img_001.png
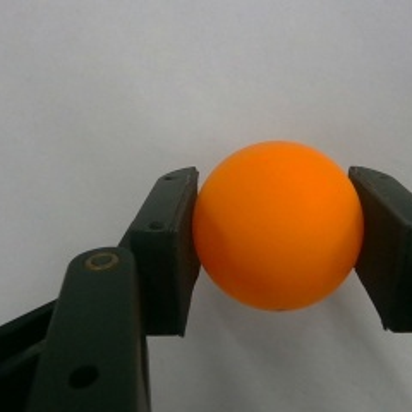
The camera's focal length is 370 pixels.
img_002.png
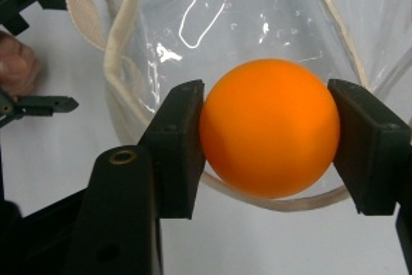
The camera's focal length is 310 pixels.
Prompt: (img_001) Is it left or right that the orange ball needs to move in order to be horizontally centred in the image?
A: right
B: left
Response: B: left

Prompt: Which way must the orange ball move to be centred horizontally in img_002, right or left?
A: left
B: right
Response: A: left

